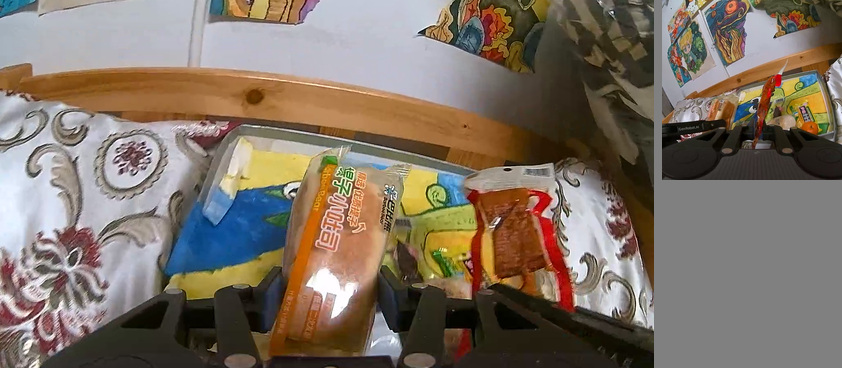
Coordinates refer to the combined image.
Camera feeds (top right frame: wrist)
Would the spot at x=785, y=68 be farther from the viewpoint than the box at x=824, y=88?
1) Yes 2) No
1) Yes
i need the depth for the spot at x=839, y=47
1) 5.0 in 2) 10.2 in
2) 10.2 in
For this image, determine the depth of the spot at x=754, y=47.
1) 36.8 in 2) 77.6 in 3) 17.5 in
3) 17.5 in
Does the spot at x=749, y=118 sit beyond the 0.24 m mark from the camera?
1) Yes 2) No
1) Yes
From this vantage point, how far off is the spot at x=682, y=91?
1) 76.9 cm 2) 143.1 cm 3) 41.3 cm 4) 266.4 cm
1) 76.9 cm
